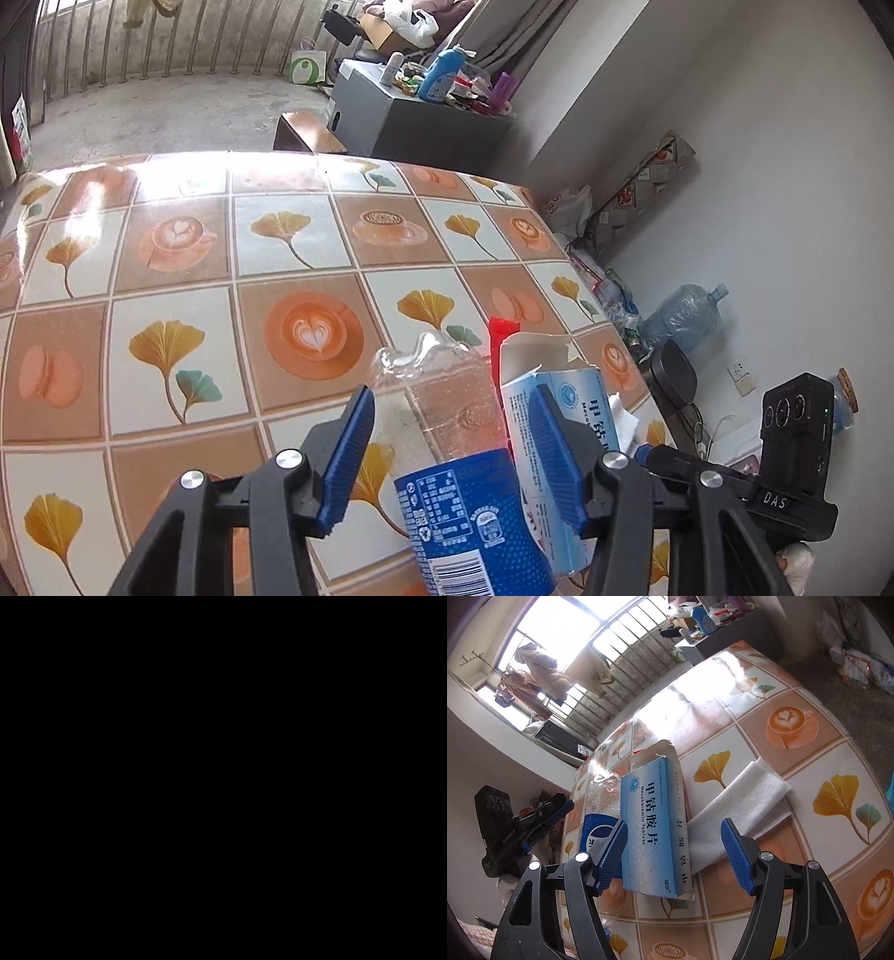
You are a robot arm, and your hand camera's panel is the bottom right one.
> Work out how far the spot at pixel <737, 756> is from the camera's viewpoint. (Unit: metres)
Estimated at 0.196 m.
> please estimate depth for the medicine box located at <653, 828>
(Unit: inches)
Approximately 6.3 in.
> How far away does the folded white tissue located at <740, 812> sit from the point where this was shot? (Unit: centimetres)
Estimated at 15.5 cm.
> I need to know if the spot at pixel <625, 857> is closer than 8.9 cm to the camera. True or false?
false
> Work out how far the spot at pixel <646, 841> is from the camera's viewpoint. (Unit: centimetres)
Its depth is about 15.9 cm.
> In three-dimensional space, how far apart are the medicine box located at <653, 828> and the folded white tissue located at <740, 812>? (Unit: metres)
The distance is about 0.084 m.
